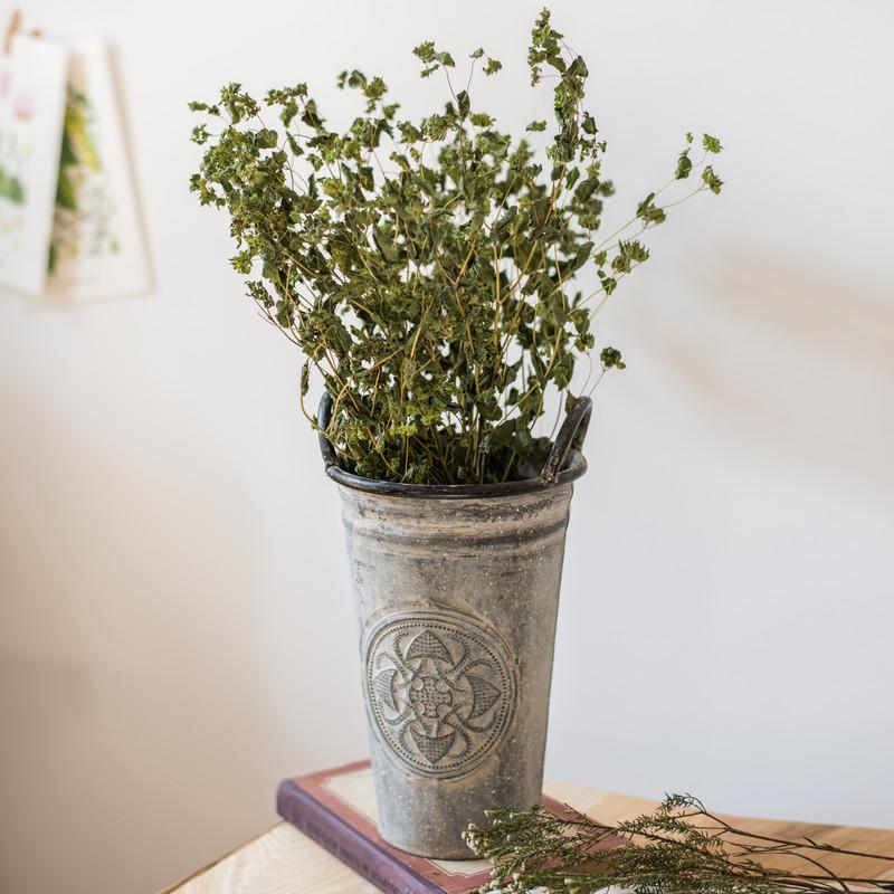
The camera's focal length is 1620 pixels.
gripper aperture needed for the floral carved medallion at [437, 690]? Tell me briefly. Somewhere near 0.099 m.
Grasp planning: width of the dried herb bunch at [431, 256]? Tell me briefly. The dried herb bunch at [431, 256]: about 0.316 m.
Not the pixel distance, the real one: how far is the botanical print card at [94, 189] from the pot rim at [544, 482]? Tell me briefly. ~0.631 m
Please estimate the real-world length of the flared pot rim at [460, 488], taking its longest visible dimension. Tell me briefly. around 0.162 m
Roughly how long would you say the botanical print card at [94, 189] is? Tell me briefly. It's 0.232 m long.
